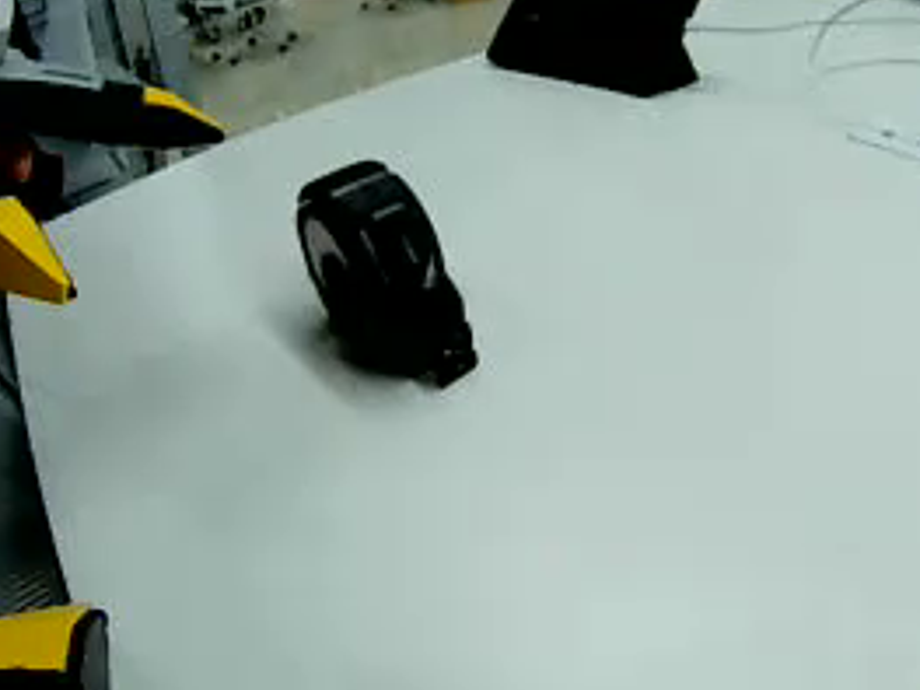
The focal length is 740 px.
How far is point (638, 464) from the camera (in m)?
0.279
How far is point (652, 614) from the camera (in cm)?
22.0
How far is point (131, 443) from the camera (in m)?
0.313
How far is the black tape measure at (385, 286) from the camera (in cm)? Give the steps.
Physical size ≈ 10.2 cm
Edge pixels: (340, 172), (422, 377)
Size in the image = √((422 - 340)² + (377 - 172)²) = 221 px
Depth = focal length · physical size / size in the image = 740 · 10.2 / 221 = 34.2 cm
